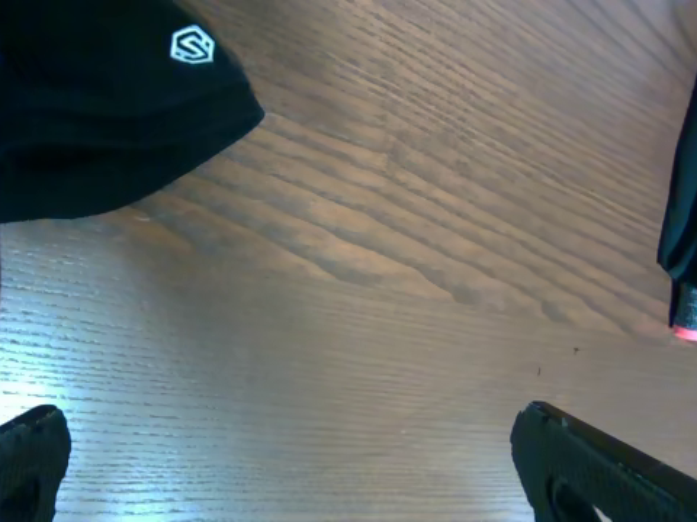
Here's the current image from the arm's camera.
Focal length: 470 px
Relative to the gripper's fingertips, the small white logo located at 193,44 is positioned 40 millimetres left, 68 millimetres up and 140 millimetres forward.
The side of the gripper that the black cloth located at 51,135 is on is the left.
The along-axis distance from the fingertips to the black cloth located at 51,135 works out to 100 millimetres.
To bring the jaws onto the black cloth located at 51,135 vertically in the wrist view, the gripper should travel 39 millimetres up.
